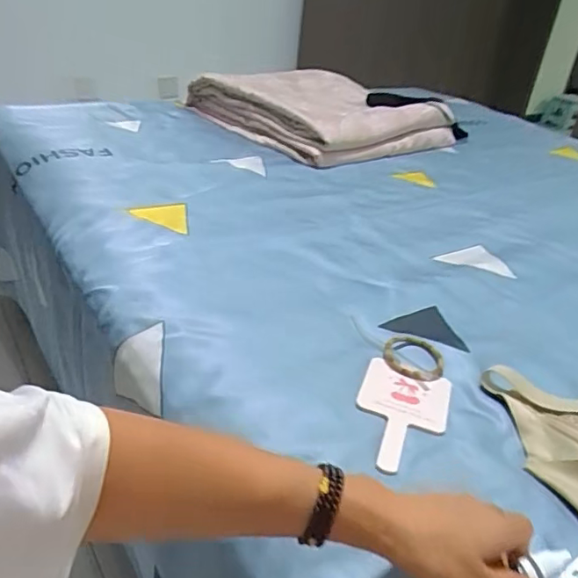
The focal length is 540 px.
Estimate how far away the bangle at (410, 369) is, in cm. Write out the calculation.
Opposite edges: (383, 347), (443, 368)
True span ≈ 7.1 cm
Span in the image = √((443 − 383)² + (368 − 347)²) = 64 px
Distance = focal length × true span ÷ span in the image = 540 × 7.1 ÷ 64 = 59.9 cm
